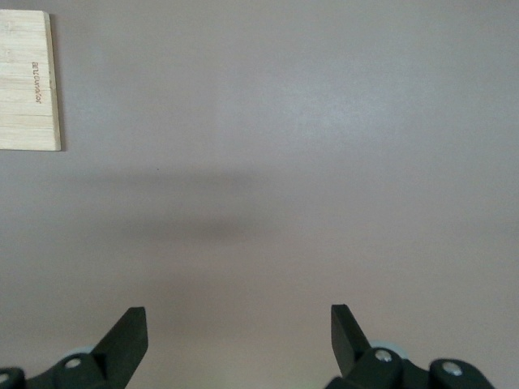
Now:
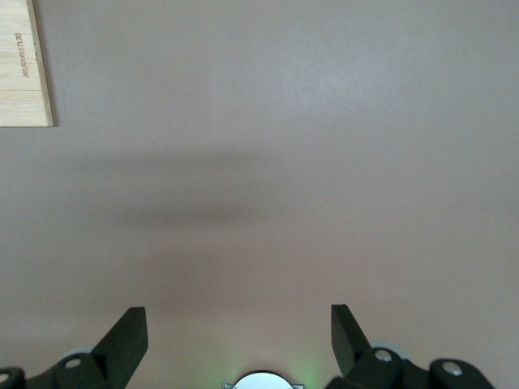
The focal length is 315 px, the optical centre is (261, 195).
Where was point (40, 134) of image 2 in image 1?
[47, 157]
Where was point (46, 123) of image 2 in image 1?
[54, 147]
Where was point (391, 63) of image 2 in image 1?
[393, 102]
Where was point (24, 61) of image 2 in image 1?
[38, 88]
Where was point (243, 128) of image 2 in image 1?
[248, 159]
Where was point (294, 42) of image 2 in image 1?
[300, 79]
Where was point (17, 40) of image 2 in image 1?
[33, 68]
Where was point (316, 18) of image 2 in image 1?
[322, 57]
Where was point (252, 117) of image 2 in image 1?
[257, 148]
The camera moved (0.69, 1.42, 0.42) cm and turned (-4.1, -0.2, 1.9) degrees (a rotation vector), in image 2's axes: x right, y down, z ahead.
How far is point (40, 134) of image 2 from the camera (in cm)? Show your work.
In image 1: (47, 157)
Lens distortion: small
With the camera's turn undone = (47, 157) rotated by (4.1, 0.2, -1.9) degrees = (45, 141)
Disparity in y = 141 - 134 = 7 px, too small to triangulate
Depth: about 58.4 cm
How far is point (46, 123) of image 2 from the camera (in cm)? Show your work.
In image 1: (54, 147)
Lens distortion: small
With the camera's turn undone = (54, 147) rotated by (4.1, 0.2, -1.9) degrees = (51, 131)
Disparity in y = 131 - 123 = 8 px, too small to triangulate
Depth: about 56.9 cm
